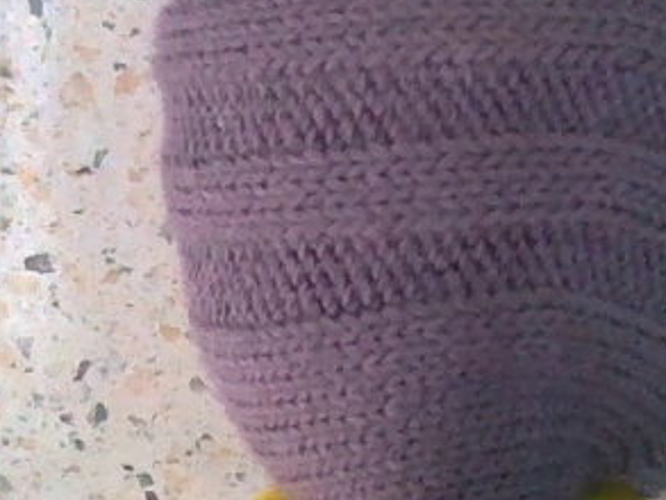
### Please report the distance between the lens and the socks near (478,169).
approx. 6.5 centimetres

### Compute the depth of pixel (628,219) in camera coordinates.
approx. 6.7 centimetres

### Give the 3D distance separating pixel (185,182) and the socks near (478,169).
approx. 2.5 centimetres

